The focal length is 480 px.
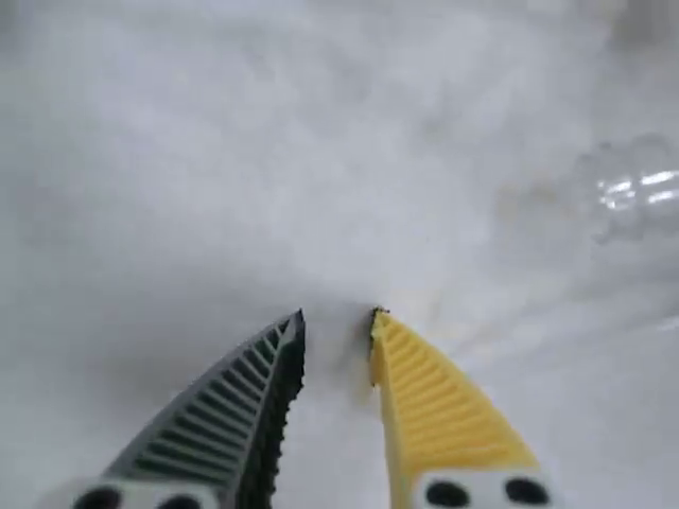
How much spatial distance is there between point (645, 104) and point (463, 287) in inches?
2.56

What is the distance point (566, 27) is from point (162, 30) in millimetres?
101

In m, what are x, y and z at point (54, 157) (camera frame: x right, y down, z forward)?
(-0.076, -0.027, 0.128)

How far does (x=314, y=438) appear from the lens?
15.1 centimetres

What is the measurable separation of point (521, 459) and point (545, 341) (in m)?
0.064

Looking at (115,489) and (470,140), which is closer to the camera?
(115,489)

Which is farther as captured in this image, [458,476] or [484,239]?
[484,239]

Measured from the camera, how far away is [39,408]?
0.488 feet

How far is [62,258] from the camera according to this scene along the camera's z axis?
5.33 inches

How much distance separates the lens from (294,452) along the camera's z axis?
15.1 centimetres

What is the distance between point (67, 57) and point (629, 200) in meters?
0.150

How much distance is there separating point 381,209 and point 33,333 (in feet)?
0.354

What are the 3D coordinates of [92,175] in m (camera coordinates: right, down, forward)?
(-0.067, -0.022, 0.130)

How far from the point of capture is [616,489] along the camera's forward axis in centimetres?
15.2

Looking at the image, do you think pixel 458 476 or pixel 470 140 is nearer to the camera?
pixel 458 476

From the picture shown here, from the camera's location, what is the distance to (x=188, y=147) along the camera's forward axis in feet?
0.422

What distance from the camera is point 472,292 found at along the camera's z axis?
0.454 feet

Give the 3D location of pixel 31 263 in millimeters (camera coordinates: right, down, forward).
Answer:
(-87, 2, 136)

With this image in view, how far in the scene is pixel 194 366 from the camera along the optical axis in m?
0.142

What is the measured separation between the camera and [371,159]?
13.0 cm

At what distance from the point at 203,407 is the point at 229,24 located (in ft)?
0.305
